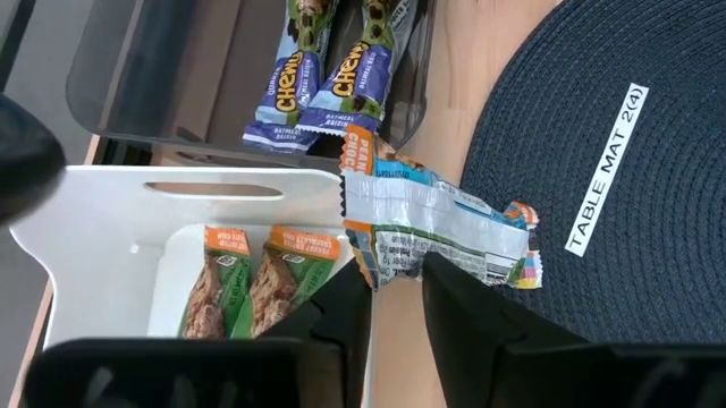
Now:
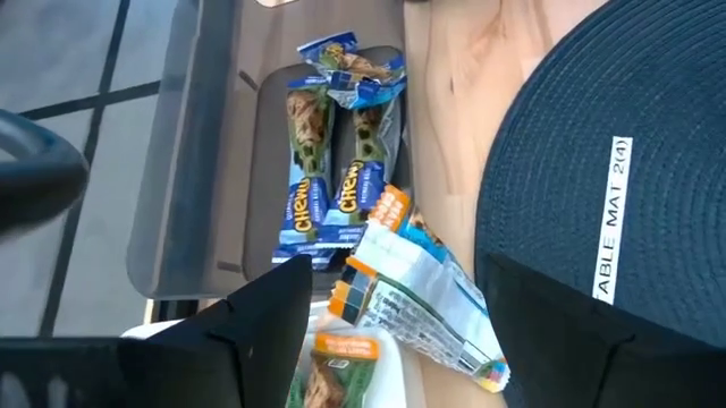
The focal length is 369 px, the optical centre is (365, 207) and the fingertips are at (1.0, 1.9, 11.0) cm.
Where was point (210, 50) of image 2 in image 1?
out of view
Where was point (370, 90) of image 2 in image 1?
out of view
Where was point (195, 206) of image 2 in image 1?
[160, 58]
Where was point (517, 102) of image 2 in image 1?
[543, 26]
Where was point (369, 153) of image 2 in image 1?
[377, 36]
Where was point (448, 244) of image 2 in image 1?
[433, 163]
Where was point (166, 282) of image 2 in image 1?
[115, 124]
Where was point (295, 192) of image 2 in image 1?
[283, 66]
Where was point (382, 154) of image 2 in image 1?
[391, 42]
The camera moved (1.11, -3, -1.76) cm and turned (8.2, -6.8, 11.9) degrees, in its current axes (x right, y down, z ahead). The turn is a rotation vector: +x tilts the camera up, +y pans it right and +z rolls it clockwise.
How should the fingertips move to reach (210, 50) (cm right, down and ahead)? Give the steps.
In image 1: out of view, so can't triangulate
Depth: about 28.5 cm
Right of the camera: about -12.1 cm
Down from the camera: about -12.3 cm
From the fingertips = (right, down, depth) - fingertips = (-12.1, -12.3, 28.5) - (1.0, 1.9, 11.0) = (-13.1, -14.2, 17.5) cm
Would the fingertips close on that exact spot? no
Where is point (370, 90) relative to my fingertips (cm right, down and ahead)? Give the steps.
In image 1: out of view, so can't triangulate
Depth: about 18.6 cm
Right of the camera = (x - centre x) * depth / focal length = (370 - 365) * 18.6 / 369 = 0.3 cm
Down from the camera = (y - centre y) * depth / focal length = (90 - 207) * 18.6 / 369 = -5.9 cm
From the fingertips = (right, down, depth) - fingertips = (0.3, -5.9, 18.6) - (1.0, 1.9, 11.0) = (-0.7, -7.8, 7.6) cm
Would the fingertips close on that exact spot? no
